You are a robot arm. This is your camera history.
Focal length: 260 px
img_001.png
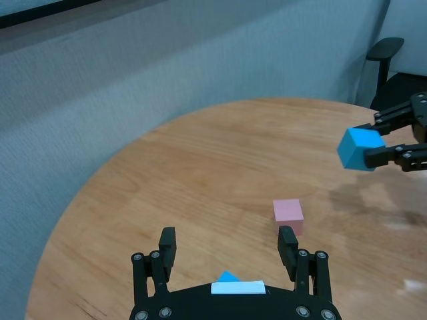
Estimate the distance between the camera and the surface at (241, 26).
23.6 inches

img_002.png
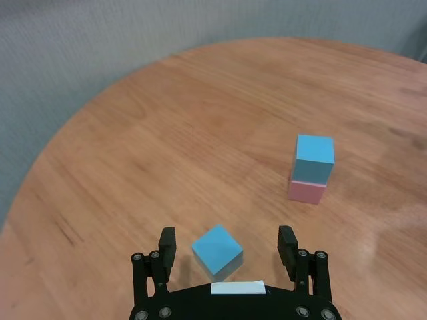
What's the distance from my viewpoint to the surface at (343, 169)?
10.9 inches

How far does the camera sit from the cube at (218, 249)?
8.0 inches

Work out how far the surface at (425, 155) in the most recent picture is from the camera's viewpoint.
11.0 inches

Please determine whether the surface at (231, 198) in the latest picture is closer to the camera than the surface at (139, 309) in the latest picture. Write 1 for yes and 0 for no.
0

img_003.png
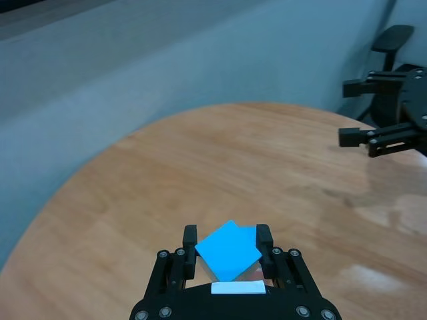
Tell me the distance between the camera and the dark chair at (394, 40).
36.9 inches

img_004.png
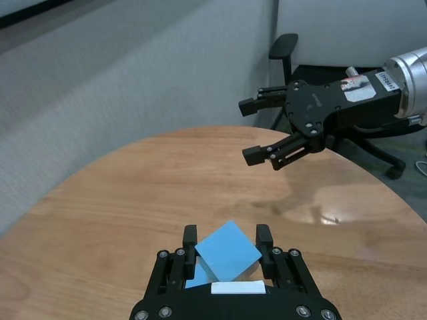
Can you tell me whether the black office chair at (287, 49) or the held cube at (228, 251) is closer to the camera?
the held cube

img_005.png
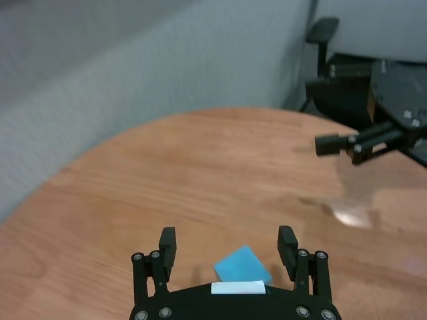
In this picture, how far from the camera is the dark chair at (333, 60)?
44.7 inches

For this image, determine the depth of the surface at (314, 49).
47.5 inches

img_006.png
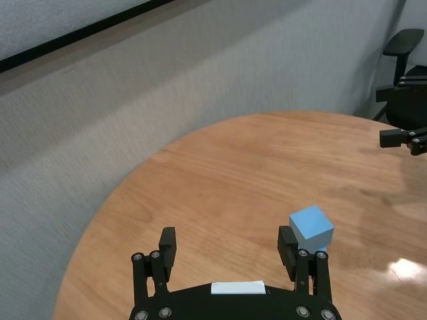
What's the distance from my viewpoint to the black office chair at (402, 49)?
36.7 inches

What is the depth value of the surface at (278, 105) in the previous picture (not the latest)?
47.1 inches

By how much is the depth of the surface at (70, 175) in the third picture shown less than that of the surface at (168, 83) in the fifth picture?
3.6 inches

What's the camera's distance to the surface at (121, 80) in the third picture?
17.3 inches

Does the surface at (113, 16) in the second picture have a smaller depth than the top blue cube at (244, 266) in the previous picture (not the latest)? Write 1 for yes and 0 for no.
0

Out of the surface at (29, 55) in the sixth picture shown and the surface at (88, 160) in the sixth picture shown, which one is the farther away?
the surface at (88, 160) in the sixth picture shown

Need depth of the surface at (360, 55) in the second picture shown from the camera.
16.2 inches

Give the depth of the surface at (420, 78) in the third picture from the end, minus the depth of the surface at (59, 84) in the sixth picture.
-5.3 inches

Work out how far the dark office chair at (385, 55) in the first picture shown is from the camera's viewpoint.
38.7 inches

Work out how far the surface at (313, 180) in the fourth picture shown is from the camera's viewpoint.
14.6 inches

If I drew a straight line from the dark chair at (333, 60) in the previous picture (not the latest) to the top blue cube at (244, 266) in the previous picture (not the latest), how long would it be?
47.3 inches

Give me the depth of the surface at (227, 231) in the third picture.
6.4 inches

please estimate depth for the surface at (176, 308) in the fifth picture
3.9 inches

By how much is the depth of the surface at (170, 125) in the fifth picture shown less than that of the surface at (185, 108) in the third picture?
4.8 inches

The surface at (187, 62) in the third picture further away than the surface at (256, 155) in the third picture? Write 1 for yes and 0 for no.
1

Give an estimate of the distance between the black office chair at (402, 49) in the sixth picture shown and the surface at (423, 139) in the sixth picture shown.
36.6 inches

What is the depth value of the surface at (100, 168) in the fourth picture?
18.5 inches

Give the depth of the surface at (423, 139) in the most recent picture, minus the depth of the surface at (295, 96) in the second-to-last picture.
-45.1 inches

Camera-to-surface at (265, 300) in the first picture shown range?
4.0 inches

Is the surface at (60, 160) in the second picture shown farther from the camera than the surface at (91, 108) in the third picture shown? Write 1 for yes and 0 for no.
0

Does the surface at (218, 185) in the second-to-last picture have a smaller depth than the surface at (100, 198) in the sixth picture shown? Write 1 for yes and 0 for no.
1

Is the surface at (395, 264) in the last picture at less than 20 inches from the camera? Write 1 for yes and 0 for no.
1

